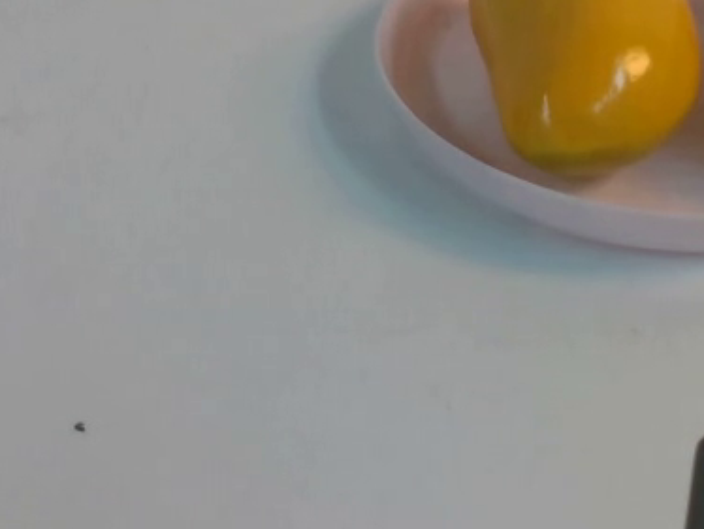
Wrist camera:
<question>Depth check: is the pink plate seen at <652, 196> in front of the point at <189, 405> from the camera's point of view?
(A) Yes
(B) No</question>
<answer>B</answer>
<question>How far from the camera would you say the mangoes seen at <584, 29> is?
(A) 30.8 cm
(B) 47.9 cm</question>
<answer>A</answer>
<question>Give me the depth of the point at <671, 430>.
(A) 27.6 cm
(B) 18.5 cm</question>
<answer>A</answer>
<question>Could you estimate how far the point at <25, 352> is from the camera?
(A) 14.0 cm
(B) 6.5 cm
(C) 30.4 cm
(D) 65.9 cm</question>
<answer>C</answer>
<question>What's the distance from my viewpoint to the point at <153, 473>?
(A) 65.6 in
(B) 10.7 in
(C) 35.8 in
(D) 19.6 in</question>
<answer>B</answer>
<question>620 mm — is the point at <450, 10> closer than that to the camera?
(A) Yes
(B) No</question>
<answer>A</answer>
